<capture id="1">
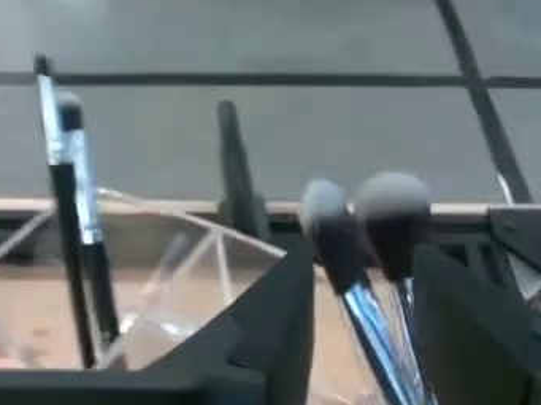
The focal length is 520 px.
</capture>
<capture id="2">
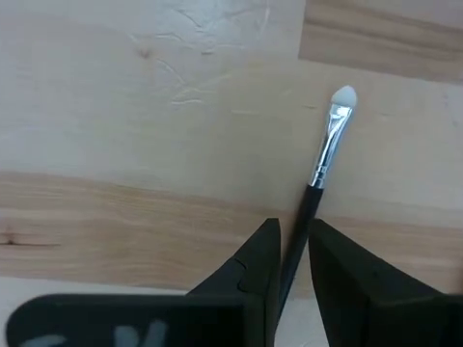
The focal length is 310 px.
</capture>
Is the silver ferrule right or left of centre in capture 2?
Right

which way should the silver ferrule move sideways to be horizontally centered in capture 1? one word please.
Right

